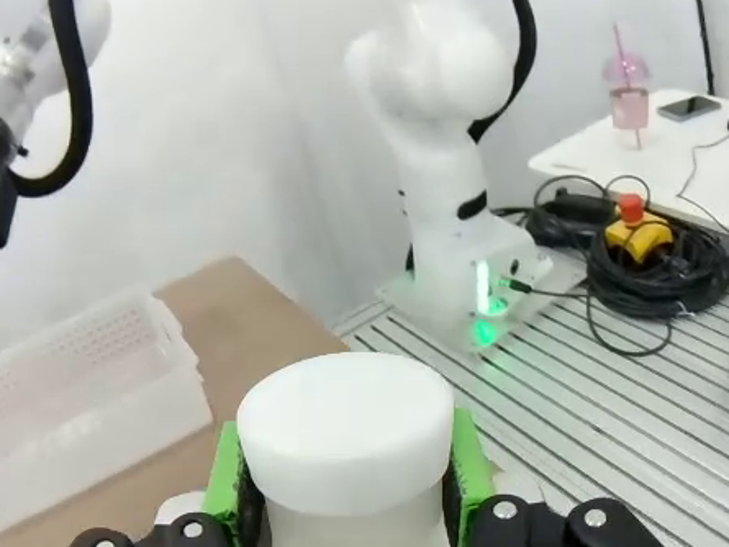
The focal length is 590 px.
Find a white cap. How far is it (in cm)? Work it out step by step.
Location: (344, 433)
Edges: (239, 433), (451, 433)
Span in pixels = 451 - 239 = 212 px
Physical span ≈ 4.7 cm
Distance from the camera = focal length * physical span / span in pixels = 590 * 4.7 / 212 = 13.1 cm
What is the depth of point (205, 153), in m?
1.369
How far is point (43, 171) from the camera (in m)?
1.221
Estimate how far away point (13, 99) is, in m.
0.460
